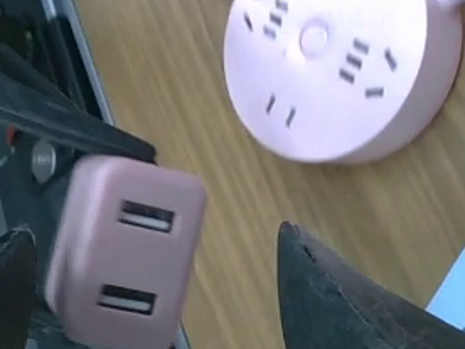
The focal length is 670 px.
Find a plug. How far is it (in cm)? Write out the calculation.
Location: (132, 218)
Endpoints: (103, 347), (144, 164)
Size in pixels = sqrt((144 - 103)^2 + (347 - 164)^2) = 188 px
Real size ≈ 4.3 cm
Distance from the camera = focal length * real size / size in pixels = 670 * 4.3 / 188 = 15.3 cm
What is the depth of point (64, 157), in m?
0.451
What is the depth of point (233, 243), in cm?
34.0
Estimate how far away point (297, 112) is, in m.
0.278
